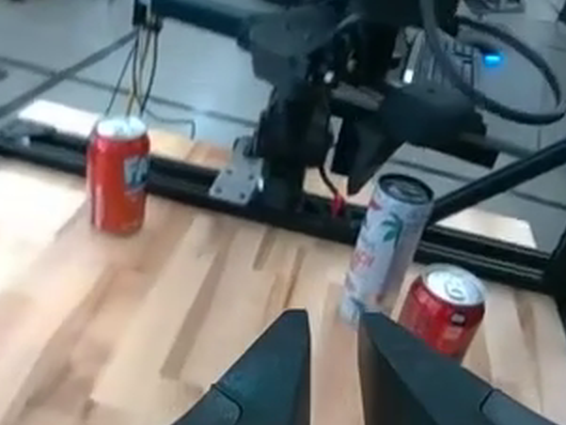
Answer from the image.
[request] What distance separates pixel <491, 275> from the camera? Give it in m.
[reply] about 0.748 m
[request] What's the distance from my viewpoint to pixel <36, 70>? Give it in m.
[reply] about 3.090 m
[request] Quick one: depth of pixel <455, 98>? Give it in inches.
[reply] about 16.1 in
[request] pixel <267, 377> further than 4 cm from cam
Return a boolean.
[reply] true
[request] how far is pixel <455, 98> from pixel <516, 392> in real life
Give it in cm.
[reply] about 33.2 cm
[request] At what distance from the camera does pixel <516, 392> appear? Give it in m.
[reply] about 0.593 m
